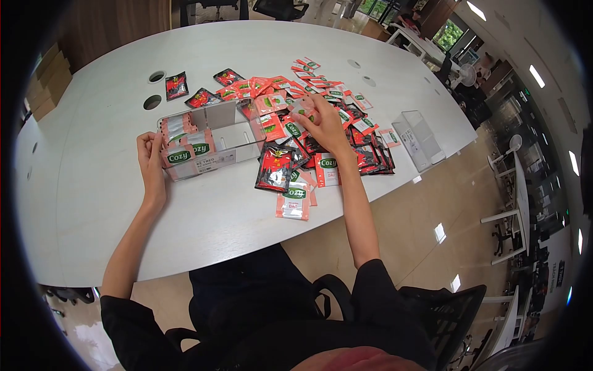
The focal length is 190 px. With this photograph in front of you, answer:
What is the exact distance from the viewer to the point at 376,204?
124.7cm

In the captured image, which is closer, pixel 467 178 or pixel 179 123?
pixel 179 123

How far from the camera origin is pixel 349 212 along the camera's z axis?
384 mm

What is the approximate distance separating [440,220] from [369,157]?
5.461 feet

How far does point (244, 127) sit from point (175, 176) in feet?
0.638

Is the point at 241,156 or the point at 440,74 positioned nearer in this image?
the point at 241,156

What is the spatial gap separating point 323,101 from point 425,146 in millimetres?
472

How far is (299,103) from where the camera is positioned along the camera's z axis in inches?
15.37

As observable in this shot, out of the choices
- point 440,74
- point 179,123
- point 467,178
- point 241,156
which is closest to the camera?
point 179,123

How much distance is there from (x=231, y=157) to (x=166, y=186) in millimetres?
148

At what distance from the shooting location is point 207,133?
12.42 inches

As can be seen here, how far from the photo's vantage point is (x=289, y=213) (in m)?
0.365

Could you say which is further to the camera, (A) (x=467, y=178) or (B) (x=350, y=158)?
(A) (x=467, y=178)

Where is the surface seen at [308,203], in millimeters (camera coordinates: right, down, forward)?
(4, 63, 374)

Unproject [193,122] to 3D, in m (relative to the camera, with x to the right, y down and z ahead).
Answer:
(-0.224, -0.099, 0.323)

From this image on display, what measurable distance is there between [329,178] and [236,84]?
35.1 cm

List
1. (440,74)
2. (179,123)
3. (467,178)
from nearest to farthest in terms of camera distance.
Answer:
(179,123)
(440,74)
(467,178)

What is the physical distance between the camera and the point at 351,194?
38.7 centimetres

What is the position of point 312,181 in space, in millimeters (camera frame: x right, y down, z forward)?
(14, 21, 405)

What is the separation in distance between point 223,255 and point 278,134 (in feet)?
0.914

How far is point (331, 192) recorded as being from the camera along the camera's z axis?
420 mm

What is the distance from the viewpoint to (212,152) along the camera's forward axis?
1.071 ft

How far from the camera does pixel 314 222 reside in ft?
1.244
